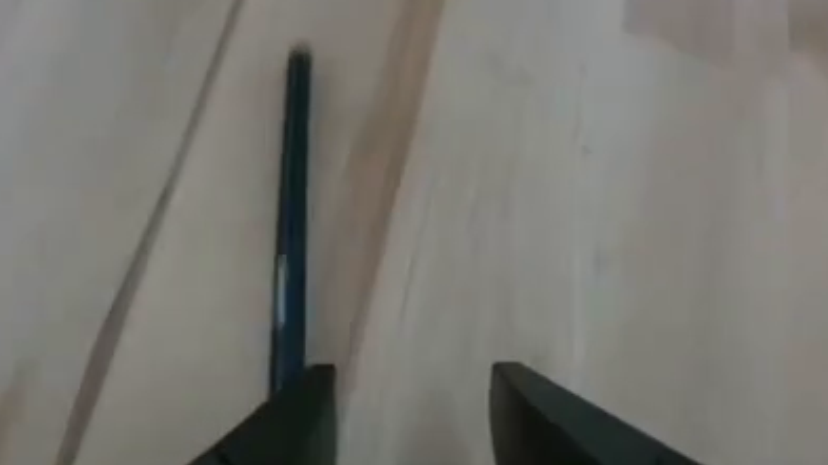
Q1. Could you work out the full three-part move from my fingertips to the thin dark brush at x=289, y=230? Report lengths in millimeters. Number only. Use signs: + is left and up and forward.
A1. [+23, +17, +32]

